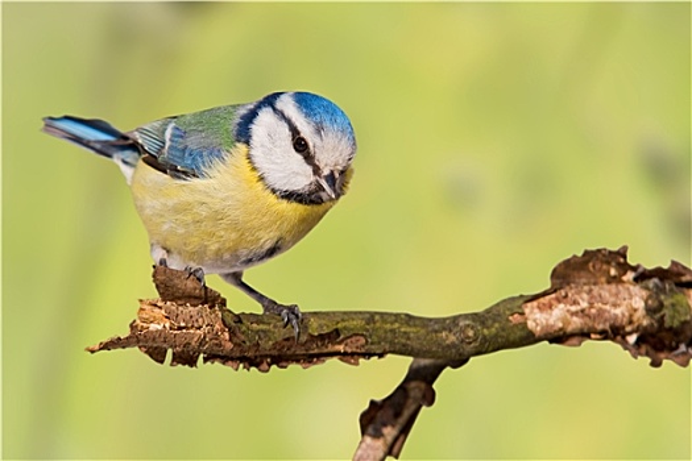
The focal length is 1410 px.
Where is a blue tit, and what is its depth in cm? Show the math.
Pixel: (228, 179)
Edge pixels: (44, 129), (349, 179)
Size in the image = sqrt((349 - 44)^2 + (179 - 129)^2) = 309 px
Real size: about 10.3 cm
Distance from the camera = focal length * real size / size in the image = 1410 * 10.3 / 309 = 47.0 cm
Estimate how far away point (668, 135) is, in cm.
57.7
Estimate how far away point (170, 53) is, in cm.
58.7
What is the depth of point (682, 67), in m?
0.588
